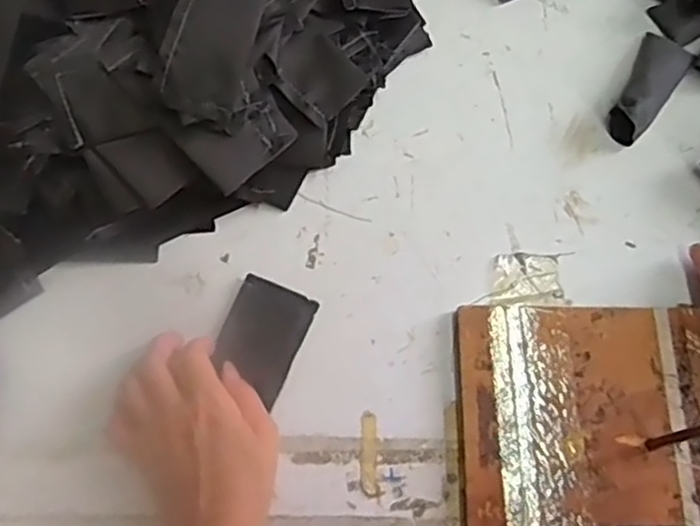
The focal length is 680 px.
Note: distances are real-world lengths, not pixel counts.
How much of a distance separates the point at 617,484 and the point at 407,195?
0.24 m

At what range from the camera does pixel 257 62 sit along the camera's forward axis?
1.496 ft

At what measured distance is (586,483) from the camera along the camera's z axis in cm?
42.7

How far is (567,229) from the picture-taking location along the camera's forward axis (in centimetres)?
49.2

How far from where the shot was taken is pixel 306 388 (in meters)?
0.46

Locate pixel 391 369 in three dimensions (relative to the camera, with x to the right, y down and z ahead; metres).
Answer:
(0.029, 0.071, 0.463)

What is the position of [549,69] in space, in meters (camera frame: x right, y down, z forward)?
(0.165, -0.160, 0.537)

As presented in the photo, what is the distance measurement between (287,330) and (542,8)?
1.140ft

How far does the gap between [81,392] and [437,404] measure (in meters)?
0.24

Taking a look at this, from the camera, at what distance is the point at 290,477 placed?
1.458 feet

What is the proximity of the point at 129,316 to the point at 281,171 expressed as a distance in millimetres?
146

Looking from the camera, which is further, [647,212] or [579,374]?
[647,212]

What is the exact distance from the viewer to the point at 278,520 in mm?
437

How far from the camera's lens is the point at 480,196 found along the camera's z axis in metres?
0.50

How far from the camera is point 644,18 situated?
0.55 metres

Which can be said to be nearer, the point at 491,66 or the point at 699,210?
the point at 699,210

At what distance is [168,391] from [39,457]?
0.361 feet

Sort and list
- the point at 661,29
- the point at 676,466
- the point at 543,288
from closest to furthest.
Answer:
the point at 676,466 < the point at 543,288 < the point at 661,29

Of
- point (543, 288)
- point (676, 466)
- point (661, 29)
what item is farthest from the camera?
point (661, 29)

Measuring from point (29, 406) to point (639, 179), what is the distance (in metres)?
0.46

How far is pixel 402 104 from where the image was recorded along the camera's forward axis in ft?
1.73

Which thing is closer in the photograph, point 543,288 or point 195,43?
point 195,43

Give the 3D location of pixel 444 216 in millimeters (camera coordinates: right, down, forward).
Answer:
(71, -36, 499)
